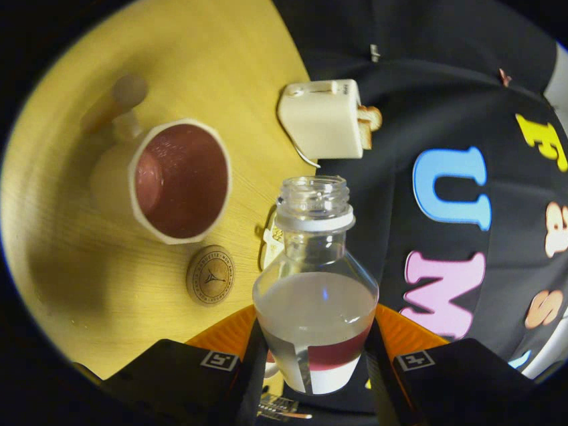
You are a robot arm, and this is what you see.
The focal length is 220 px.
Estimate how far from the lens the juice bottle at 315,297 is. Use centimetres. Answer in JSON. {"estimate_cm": 8.3}
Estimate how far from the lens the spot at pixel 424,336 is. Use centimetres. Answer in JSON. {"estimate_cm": 7.3}
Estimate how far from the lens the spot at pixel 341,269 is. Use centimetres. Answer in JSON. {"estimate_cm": 8.9}
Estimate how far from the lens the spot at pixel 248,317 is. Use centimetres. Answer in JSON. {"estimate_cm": 11.6}
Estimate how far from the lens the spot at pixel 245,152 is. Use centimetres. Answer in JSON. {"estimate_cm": 34.5}
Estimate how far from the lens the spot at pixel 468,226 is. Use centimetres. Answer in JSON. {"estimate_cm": 51.8}
